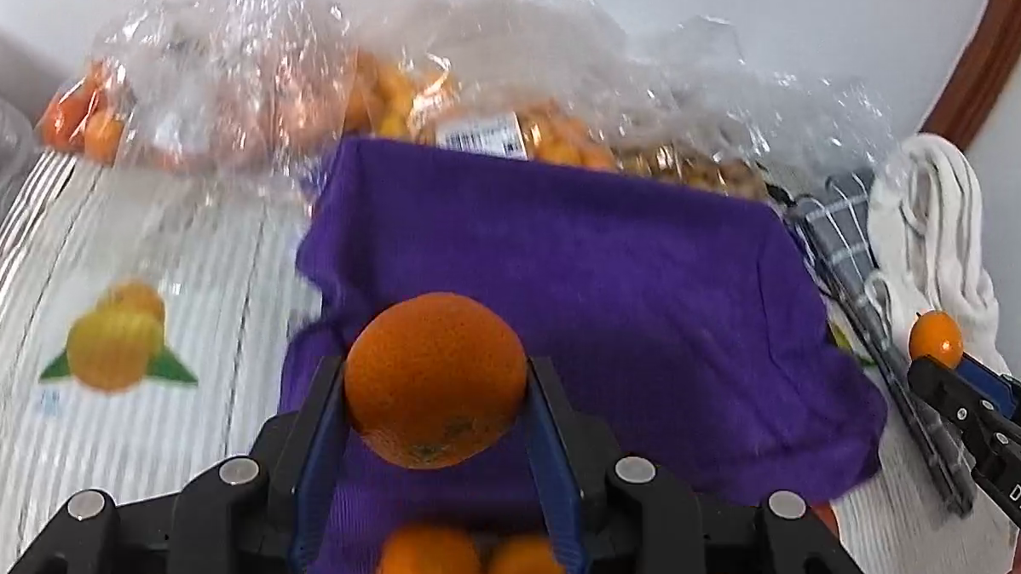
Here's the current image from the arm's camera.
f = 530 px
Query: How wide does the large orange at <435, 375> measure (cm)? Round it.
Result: 4 centimetres
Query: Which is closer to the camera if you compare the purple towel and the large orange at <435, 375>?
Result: the large orange
